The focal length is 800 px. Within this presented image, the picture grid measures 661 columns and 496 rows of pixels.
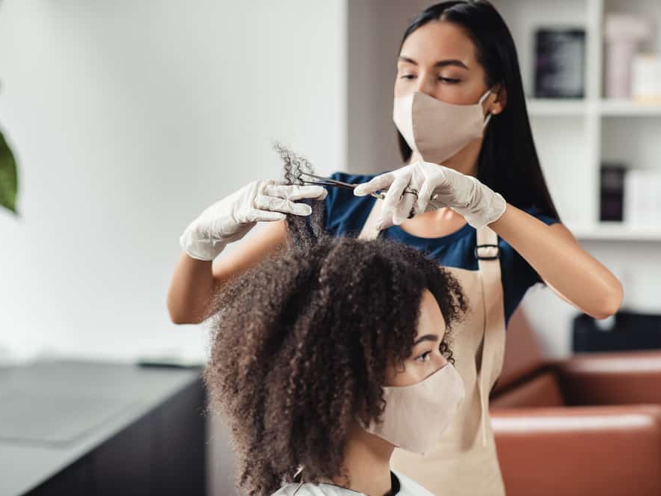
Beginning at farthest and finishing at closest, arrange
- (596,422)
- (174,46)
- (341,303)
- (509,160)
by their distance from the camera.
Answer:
(174,46), (596,422), (509,160), (341,303)

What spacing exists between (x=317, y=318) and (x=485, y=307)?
0.42 metres

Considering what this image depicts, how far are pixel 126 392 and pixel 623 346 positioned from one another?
199 cm

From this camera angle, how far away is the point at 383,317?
3.29 feet

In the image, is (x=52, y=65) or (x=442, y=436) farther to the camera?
(x=52, y=65)

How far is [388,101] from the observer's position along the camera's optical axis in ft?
4.83

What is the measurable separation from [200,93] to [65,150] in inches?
19.1

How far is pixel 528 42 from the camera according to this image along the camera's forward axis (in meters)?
3.42

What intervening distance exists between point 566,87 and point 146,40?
68.7 inches

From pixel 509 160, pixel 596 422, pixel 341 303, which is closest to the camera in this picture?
pixel 341 303

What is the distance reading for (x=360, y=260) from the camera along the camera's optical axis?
3.35ft

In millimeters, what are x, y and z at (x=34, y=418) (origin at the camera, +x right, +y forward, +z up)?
(-770, 2095, -443)

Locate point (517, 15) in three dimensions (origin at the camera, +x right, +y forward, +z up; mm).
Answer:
(806, 3442, 997)

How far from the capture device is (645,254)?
3515 mm

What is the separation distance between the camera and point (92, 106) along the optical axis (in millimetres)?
2532

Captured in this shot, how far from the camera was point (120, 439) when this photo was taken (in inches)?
80.2

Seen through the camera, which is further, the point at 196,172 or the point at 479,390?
the point at 196,172

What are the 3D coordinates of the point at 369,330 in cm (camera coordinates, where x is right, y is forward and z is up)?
(5, 99, -10)

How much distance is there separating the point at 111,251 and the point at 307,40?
92 cm

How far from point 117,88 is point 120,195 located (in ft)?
1.09

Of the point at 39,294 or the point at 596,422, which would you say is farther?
the point at 39,294

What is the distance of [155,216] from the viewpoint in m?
2.55

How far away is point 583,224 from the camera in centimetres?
335
